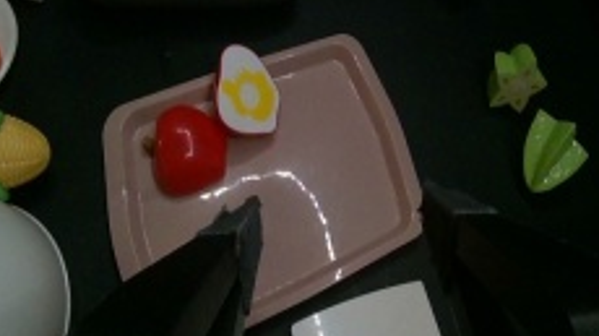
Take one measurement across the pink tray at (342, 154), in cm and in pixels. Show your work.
Real size: about 22.4 cm
Edge pixels: (113, 239), (405, 142)
Size in pixels = sqrt((405 - 113)^2 + (239 - 142)^2) = 308 px
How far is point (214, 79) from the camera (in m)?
0.322
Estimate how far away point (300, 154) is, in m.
0.326
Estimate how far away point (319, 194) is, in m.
0.318
